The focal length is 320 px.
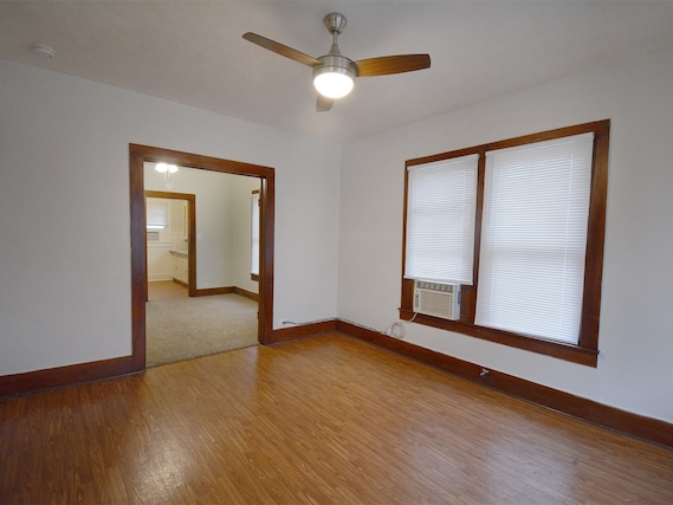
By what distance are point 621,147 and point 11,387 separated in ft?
16.6

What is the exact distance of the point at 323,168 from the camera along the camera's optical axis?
4.50 m

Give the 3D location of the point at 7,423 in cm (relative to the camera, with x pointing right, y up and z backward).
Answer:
(-229, -119, -228)

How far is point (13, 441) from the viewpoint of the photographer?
209 centimetres

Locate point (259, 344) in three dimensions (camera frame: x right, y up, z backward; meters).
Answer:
(-0.96, -1.16, -4.06)

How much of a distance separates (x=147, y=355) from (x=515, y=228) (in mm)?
3992

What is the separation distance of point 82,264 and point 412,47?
3231 mm

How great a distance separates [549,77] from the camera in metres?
2.58

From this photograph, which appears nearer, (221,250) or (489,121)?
(489,121)

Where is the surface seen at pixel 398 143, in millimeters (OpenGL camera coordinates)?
(740, 1306, -3858)

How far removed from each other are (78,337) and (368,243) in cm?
317

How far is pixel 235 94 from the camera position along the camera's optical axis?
303 centimetres

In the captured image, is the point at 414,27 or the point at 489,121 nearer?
the point at 414,27

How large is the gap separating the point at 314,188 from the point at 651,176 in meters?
3.36

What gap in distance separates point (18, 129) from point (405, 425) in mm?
3788

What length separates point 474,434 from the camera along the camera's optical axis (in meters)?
2.26

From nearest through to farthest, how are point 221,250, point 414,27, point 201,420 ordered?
point 414,27
point 201,420
point 221,250

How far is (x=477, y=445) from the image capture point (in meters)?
2.15

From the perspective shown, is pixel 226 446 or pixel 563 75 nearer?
pixel 226 446

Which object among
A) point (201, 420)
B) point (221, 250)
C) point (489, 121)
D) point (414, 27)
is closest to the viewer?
point (414, 27)

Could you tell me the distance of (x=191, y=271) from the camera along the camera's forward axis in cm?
679

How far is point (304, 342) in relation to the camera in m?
4.21

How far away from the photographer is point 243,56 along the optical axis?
7.75 feet
